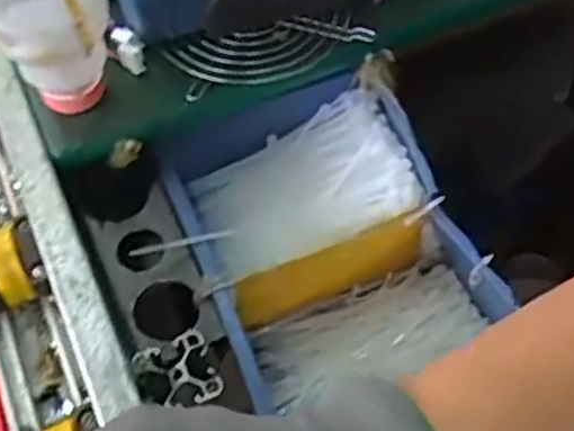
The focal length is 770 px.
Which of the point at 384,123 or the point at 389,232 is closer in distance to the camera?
the point at 389,232

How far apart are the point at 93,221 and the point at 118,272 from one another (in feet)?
0.137

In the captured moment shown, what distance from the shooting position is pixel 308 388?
481 mm

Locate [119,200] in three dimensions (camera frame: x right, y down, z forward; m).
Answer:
(-0.107, -0.009, 0.492)

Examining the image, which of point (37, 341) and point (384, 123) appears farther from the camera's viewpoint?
point (384, 123)

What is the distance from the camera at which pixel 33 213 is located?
0.453 m

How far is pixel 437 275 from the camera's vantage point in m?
0.522

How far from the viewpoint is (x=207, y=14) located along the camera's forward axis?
1.665ft

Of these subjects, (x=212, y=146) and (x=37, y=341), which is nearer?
(x=37, y=341)

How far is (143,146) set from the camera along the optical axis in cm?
48.7

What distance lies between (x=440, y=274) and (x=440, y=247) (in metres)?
0.019

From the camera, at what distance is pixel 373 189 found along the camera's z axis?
0.503 meters

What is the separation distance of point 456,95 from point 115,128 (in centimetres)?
50.1

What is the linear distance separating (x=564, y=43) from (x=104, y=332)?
2.027 feet

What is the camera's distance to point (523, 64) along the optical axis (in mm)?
815

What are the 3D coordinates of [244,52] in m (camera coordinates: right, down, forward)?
(-0.028, -0.108, 0.510)

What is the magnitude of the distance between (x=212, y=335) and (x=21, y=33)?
0.195 metres

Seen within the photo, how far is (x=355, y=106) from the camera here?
1.769ft

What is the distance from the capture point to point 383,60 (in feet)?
1.694

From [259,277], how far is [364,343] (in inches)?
3.28

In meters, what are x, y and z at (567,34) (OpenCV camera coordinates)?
(0.296, -0.191, 0.805)
